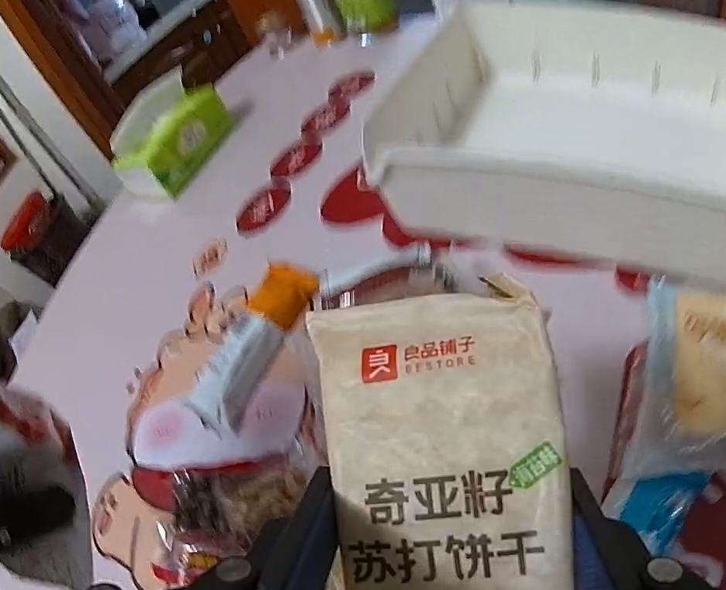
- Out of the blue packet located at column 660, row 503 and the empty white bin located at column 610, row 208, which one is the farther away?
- The farther one is the empty white bin.
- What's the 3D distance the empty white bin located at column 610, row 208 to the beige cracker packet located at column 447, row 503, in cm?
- 20.6 cm
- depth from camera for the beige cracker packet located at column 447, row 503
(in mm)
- Looks like 94 mm.
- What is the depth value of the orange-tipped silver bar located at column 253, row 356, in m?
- Looks like 0.319 m.
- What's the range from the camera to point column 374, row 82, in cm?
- Point column 374, row 82 sits about 51.3 cm away.
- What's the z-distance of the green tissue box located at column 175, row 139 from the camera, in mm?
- About 495 mm.
